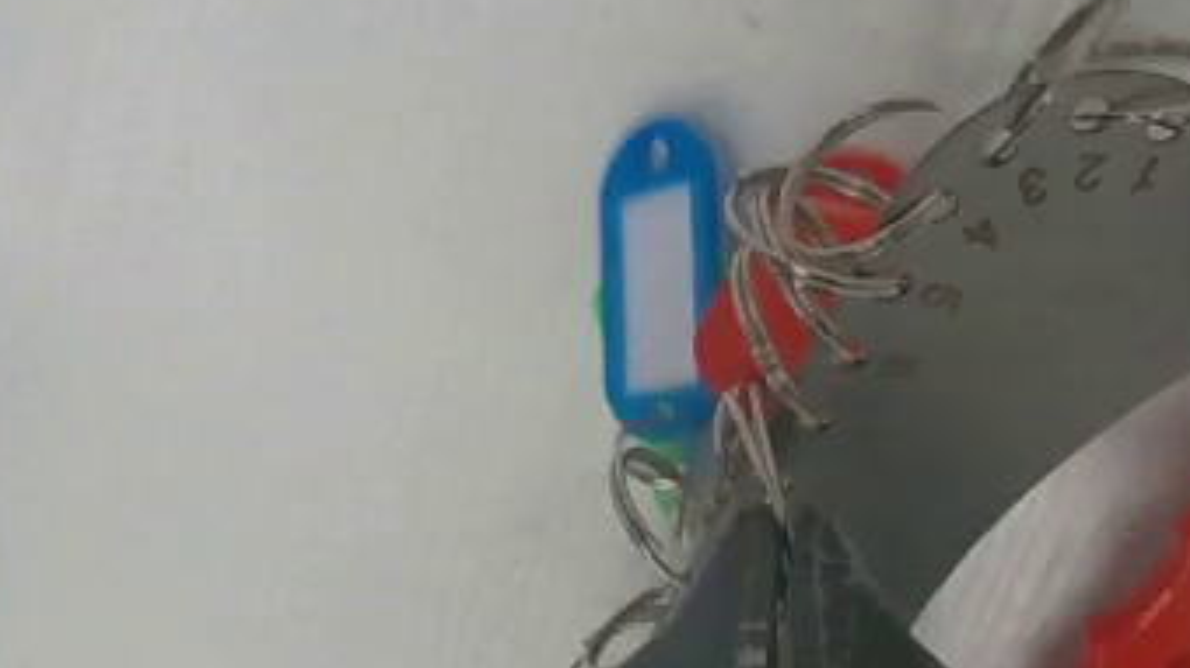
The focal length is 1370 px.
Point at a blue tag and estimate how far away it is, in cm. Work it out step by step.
Position in the image: (659, 190)
Endpoints: (659, 120), (659, 435)
Span in the image = 435 - 120 = 315 px
Physical span ≈ 4.7 cm
Distance = focal length × physical span / span in the image = 1370 × 4.7 / 315 = 20.4 cm
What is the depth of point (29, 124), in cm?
23.9
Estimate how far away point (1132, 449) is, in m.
0.201
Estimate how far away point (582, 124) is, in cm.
21.2
